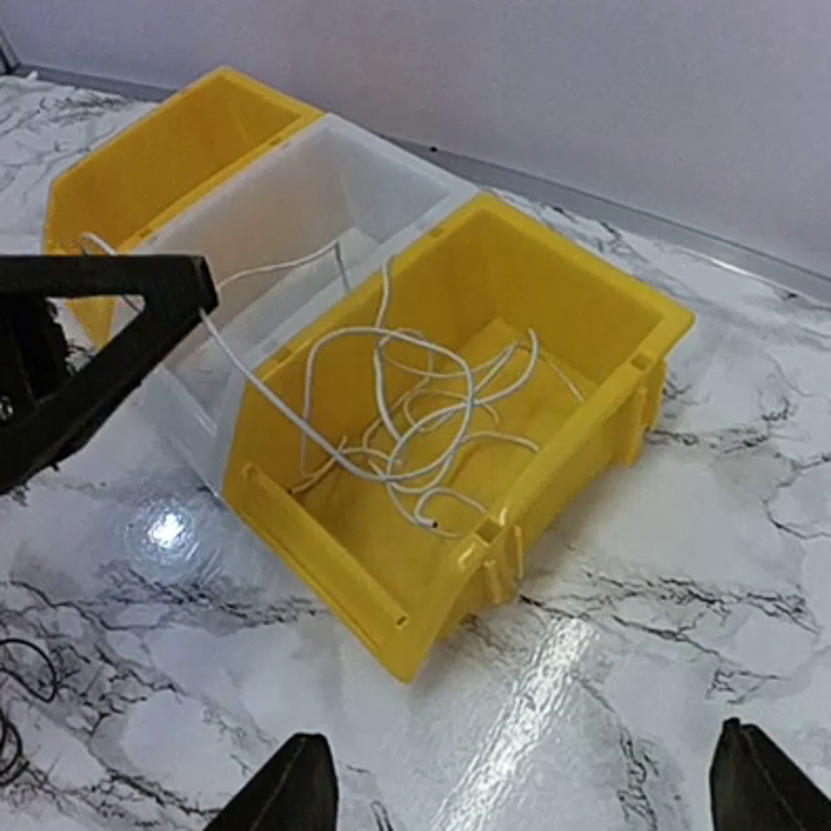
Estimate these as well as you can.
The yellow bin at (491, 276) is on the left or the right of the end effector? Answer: In the photo, the yellow bin at (491, 276) is found to the left of the gripper.
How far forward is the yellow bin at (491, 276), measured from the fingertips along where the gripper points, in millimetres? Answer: Along the tool axis, the yellow bin at (491, 276) sits beyond the tool tip by 285 mm.
